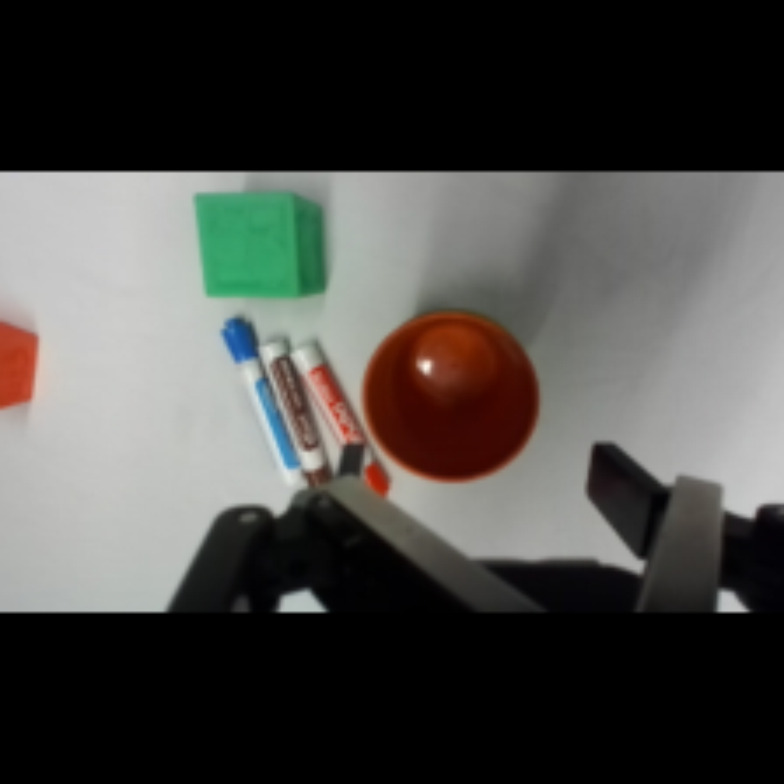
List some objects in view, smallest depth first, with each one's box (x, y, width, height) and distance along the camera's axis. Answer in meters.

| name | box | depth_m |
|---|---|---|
| green block | [196, 192, 130, 106] | 0.230 |
| orange bowl | [364, 312, 175, 171] | 0.283 |
| red marker | [290, 343, 98, 154] | 0.283 |
| blue marker | [224, 318, 80, 168] | 0.284 |
| brown marker | [259, 340, 73, 146] | 0.292 |
| red block | [0, 322, 38, 88] | 0.309 |

